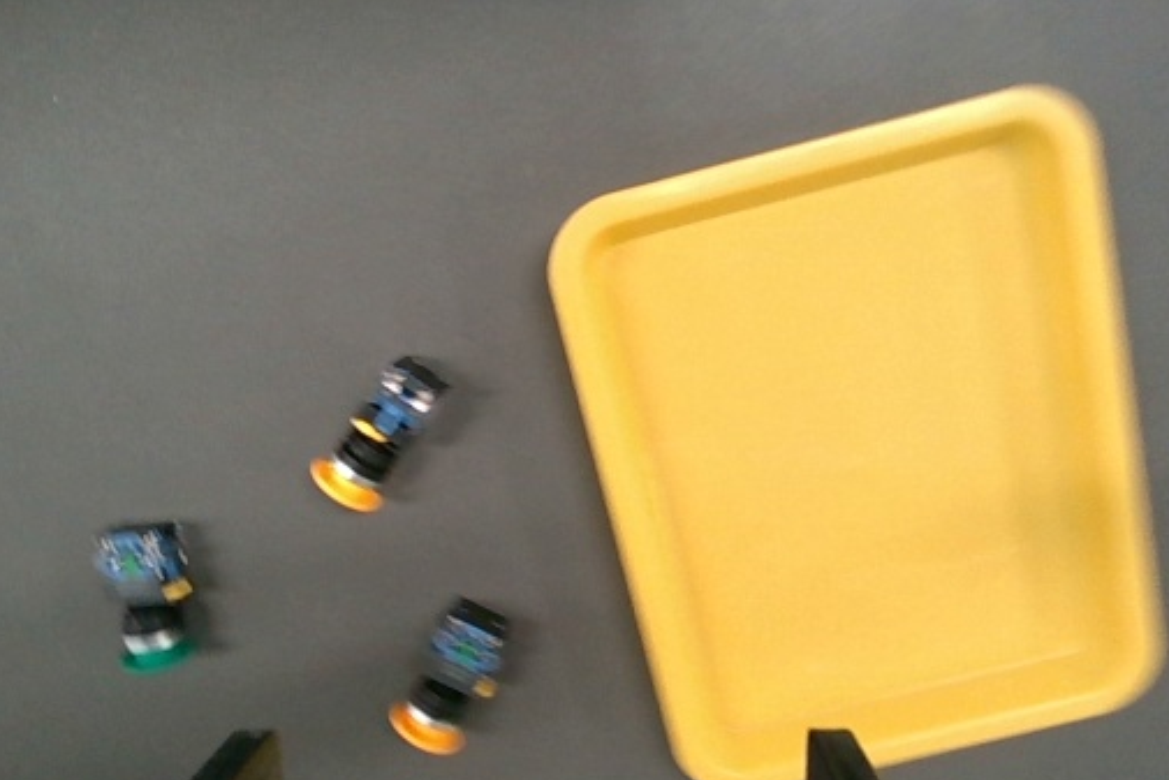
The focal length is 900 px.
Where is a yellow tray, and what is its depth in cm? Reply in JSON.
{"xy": [848, 355], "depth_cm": 47.1}
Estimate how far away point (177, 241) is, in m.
0.463
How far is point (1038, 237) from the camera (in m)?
0.454
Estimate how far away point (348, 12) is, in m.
0.437
